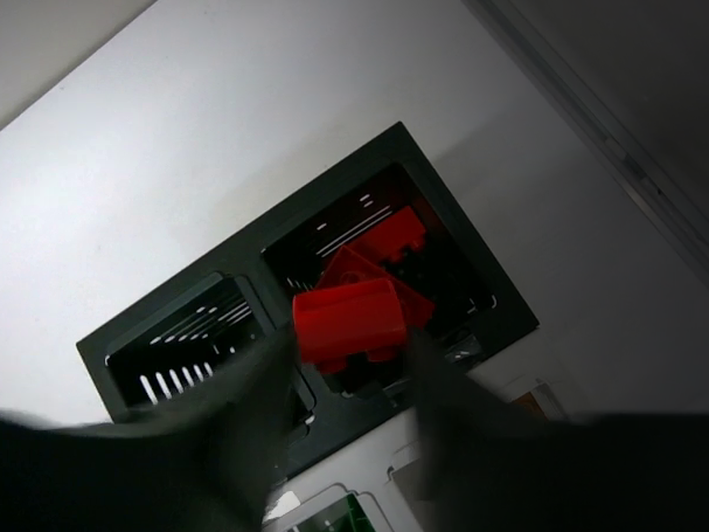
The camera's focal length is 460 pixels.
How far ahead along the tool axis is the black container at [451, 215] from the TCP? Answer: 0.066 metres
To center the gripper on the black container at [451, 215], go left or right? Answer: right
